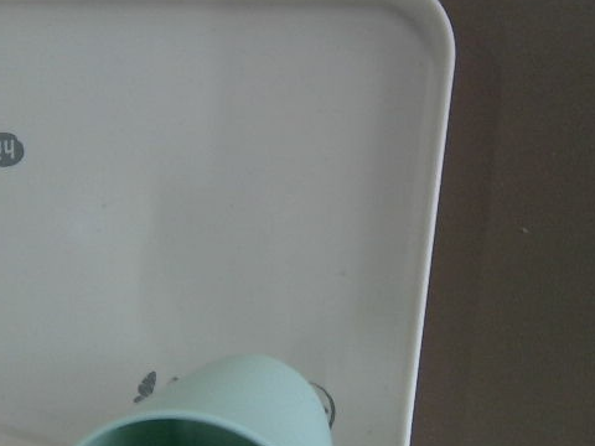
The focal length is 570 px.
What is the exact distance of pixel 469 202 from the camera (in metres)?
0.21

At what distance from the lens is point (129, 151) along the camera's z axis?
0.816 feet

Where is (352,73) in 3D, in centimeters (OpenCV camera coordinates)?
(2.1, -5.8, 22.0)

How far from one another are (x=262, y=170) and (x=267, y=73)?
0.128 feet

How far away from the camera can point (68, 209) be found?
25.8 centimetres

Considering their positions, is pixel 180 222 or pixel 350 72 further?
pixel 180 222

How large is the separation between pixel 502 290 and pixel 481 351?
0.02 meters

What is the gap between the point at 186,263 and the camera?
0.24 m

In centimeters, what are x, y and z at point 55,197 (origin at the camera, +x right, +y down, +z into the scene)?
(-11.1, -1.2, 26.0)

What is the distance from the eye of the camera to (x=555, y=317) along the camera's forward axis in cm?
20.2

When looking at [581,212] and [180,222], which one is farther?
[180,222]

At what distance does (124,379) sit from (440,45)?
189 mm

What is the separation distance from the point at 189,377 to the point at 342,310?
0.07 m

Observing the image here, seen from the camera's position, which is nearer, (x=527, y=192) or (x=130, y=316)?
(x=527, y=192)

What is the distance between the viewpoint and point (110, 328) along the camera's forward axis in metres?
0.25

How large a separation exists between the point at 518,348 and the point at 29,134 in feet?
0.75

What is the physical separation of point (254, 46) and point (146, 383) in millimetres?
150

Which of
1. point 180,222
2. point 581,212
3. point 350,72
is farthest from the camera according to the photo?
point 180,222

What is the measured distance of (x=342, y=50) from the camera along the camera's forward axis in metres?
0.22

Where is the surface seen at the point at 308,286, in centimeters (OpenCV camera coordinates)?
(0.4, 2.5, 22.6)

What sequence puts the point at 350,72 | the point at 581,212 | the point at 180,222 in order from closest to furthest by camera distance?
the point at 581,212
the point at 350,72
the point at 180,222

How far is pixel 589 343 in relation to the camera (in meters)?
0.20

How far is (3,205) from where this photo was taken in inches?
10.56
